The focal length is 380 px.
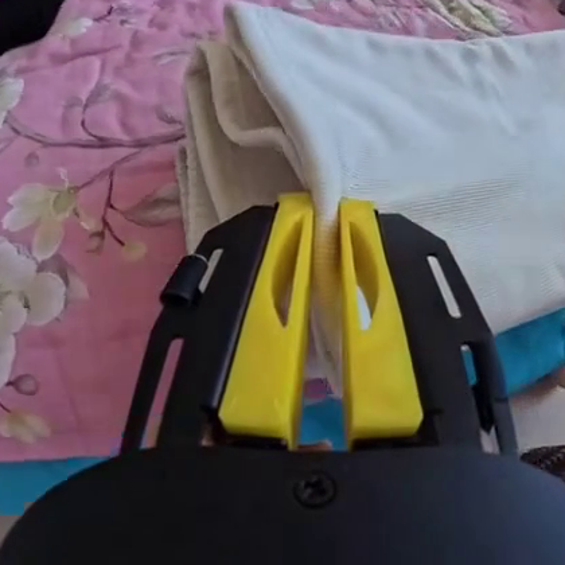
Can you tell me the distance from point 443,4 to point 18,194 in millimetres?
660

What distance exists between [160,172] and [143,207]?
3.7 cm

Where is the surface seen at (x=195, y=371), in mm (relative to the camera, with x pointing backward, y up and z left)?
(-75, -18, 17)

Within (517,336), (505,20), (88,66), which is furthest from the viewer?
(505,20)

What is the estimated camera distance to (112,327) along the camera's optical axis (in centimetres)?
26.0

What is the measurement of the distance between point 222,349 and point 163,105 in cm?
32.9

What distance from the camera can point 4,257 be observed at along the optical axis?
10.40 inches

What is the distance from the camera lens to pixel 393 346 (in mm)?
76

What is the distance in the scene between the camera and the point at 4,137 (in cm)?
31.2

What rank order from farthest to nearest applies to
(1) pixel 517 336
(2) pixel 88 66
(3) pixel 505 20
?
(3) pixel 505 20, (2) pixel 88 66, (1) pixel 517 336

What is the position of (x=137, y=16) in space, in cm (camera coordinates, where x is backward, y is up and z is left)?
(-40.5, 34.1, 20.9)

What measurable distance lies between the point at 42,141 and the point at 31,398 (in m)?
0.230

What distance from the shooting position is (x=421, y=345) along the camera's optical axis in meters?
0.076

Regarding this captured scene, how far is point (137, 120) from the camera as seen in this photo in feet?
1.064

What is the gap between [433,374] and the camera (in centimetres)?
7.1

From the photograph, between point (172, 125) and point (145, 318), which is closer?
point (145, 318)

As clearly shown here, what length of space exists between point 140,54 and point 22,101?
0.150 meters

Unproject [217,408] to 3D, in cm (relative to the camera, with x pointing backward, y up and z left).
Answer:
(-7.1, -2.4, 1.3)

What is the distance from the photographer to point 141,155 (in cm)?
31.1

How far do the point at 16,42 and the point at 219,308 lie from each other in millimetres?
578

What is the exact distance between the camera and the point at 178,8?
0.411 meters
